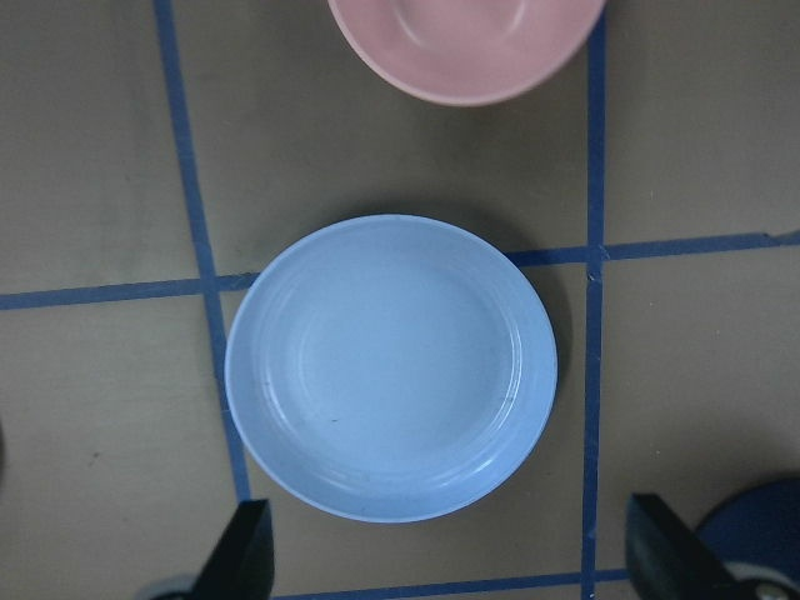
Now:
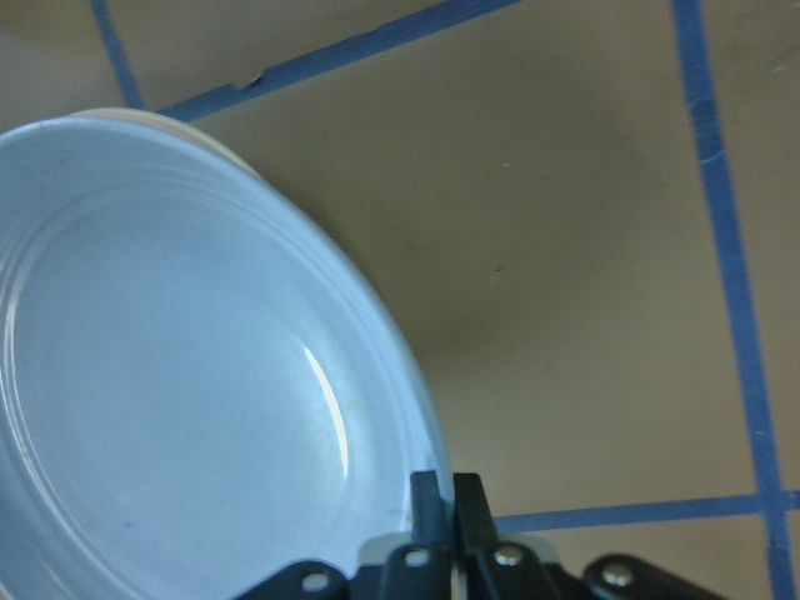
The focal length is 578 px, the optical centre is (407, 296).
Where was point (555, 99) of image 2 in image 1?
[132, 362]
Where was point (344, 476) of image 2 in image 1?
out of view
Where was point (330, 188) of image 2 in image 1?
out of view
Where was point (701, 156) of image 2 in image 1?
[219, 409]
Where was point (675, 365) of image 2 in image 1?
[205, 523]
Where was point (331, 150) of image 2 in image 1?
out of view
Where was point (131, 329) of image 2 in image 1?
out of view
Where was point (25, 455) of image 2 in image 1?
out of view
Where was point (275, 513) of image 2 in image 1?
out of view
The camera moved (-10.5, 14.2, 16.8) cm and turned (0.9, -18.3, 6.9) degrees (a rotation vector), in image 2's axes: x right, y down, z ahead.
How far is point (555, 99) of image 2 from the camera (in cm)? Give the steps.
In image 1: (132, 362)
Lens distortion: small
Without the rotation = (132, 362) rotated by (-0.9, 18.3, -6.9) degrees = (343, 384)
Parallax in y = 384 - 99 = 285 px
Pixels from centre = 384 - 296 = 88 px
Depth = (focal length * move down - pixels from centre * move ahead) / parallax = (578 * 14.2 - 88 * 16.8) / 285 = (8207.6 - 1478.4) / 285 = 6729.2 / 285 = 23.6 cm
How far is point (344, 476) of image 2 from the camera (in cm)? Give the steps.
In image 1: out of view, so can't triangulate
Estimated depth: about 19.2 cm
